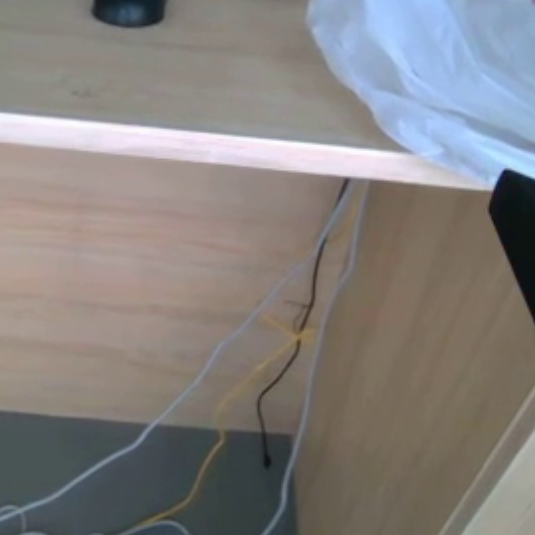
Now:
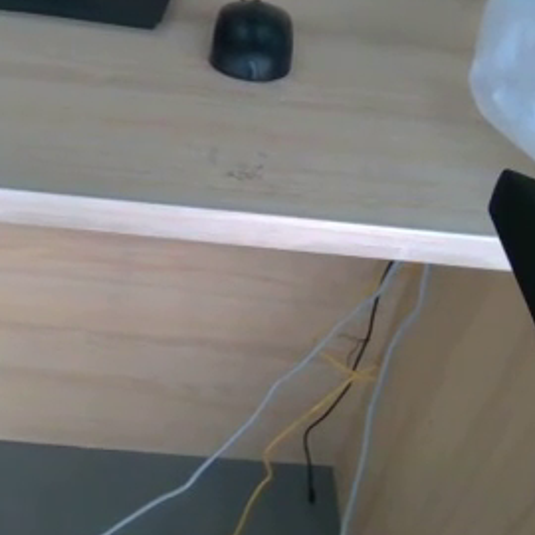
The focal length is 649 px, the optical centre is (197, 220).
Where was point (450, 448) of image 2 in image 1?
[372, 399]
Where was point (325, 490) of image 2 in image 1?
[282, 456]
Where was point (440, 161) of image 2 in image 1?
[272, 89]
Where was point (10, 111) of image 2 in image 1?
out of view
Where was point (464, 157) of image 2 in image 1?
[296, 86]
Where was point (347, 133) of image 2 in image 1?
[196, 67]
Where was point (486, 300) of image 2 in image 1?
[399, 255]
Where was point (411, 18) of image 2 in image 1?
out of view
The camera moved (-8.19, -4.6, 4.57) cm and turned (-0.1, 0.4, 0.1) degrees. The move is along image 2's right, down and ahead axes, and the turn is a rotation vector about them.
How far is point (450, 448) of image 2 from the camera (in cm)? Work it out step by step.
Same point in image 1: (372, 399)
Lens distortion: small
With the camera's turn undone = (372, 399) rotated by (0.1, -0.4, -0.1) degrees = (367, 397)
Parallax in x = 367 - 450 = -83 px
Pixels from centre = 367 - 197 = 170 px
Depth = (focal length × move right - pixels from centre × move ahead) / parallax = (649 × (-8.19) - 170 × 4.57) / (-83) = (-5315.31 - 776.9) / (-83) = -6092.21 / (-83) = 73.4 cm
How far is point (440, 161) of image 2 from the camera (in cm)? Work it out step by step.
Same point in image 1: (272, 89)
Lens distortion: small
With the camera's turn undone = (272, 89) rotated by (0.1, -0.4, -0.1) degrees = (267, 88)
Parallax in x = 267 - 440 = -173 px
Pixels from centre = 267 - 197 = 70 px
Depth = (focal length × move right - pixels from centre × move ahead) / parallax = (649 × (-8.19) - 70 × 4.57) / (-173) = (-5315.31 - 319.9) / (-173) = -5635.21 / (-173) = 32.6 cm
